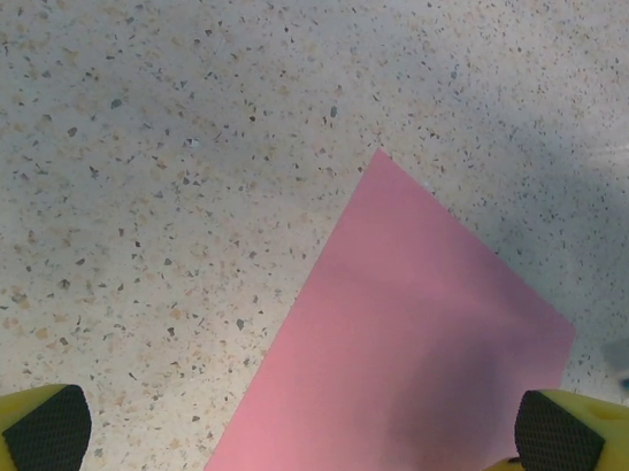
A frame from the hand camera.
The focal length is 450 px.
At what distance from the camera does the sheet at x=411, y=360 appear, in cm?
22.6 cm from the camera.
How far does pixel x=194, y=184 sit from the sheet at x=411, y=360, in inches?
Roughly 5.4 in.
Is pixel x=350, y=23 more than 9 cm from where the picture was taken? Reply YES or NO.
YES.
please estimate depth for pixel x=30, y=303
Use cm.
14.5 cm.
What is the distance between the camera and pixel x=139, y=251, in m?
Depth: 0.164 m.
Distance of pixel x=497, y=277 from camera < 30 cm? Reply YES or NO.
YES.
